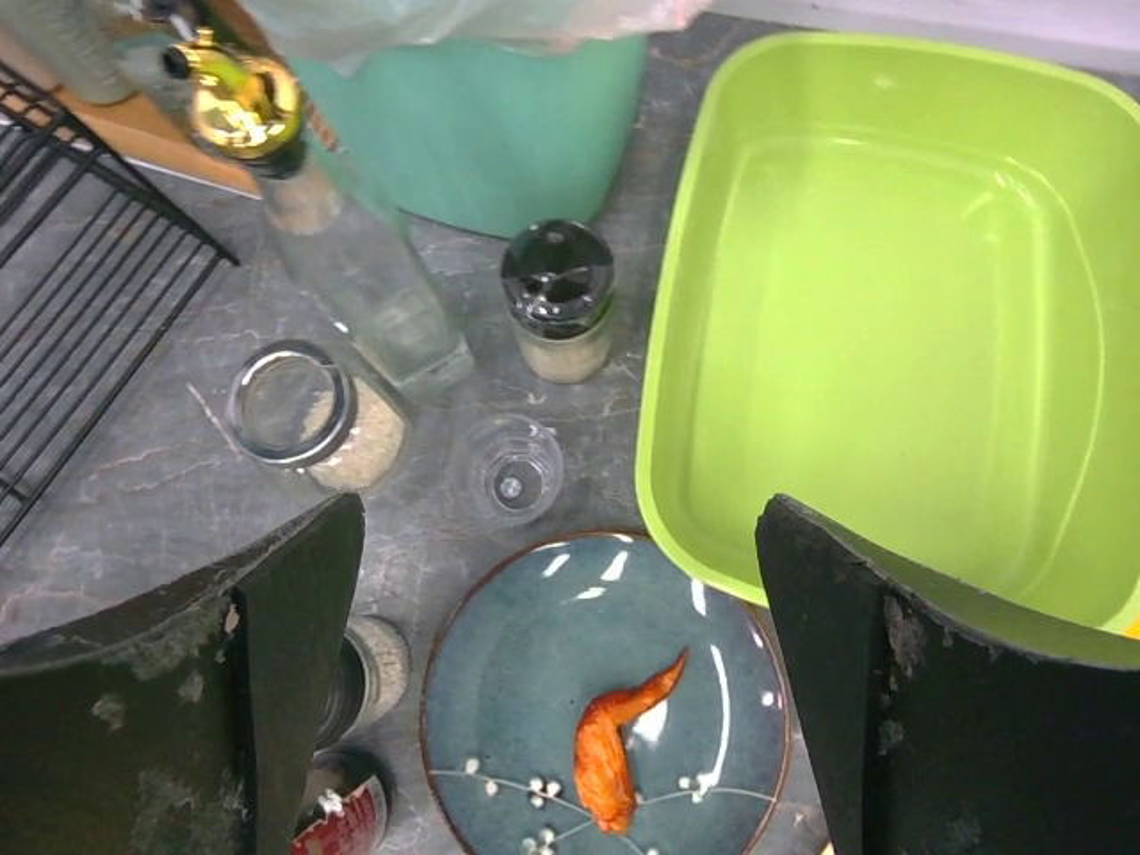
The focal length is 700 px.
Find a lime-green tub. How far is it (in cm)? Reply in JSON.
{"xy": [896, 342], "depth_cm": 46.8}
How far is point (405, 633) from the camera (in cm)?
44.0
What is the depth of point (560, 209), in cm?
44.1
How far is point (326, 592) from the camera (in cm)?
12.8
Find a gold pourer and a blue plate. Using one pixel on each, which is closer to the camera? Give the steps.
Gold pourer: at (246, 105), depth ~ 22.1 cm
Blue plate: at (583, 615), depth ~ 42.8 cm
Depths: 22.1 < 42.8
Closer to the camera: gold pourer
